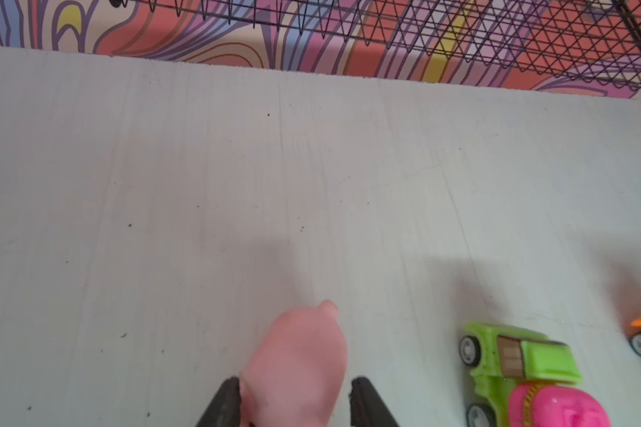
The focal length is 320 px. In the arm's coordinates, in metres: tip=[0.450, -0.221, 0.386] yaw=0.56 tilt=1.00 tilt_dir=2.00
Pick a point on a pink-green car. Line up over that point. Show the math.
Pink-green car: at (539, 410)
Spot straight below the gripper: (282, 399)
Gap right in the picture ≈ 0.073 m
Gap up in the picture ≈ -0.003 m
Picture right, in the arm's axes = (cos(yaw), sin(yaw)) = (cos(0.56), sin(0.56)) = (0.847, 0.531)
Picture up, in the arm's axes = (-sin(yaw), cos(yaw)) = (-0.531, 0.847)
Move = gap right * picture right + gap up * picture up = 0.073 * (0.847, 0.531) + (-0.003) * (-0.531, 0.847) = (0.063, 0.036) m
New position = tip + move = (0.450, -0.221) + (0.063, 0.036) = (0.513, -0.185) m
Distance to move = sqrt(0.063^2 + 0.036^2) = 0.073 m
Lined up before moving (within 0.02 m)? 0.073 >= 0.02, so no
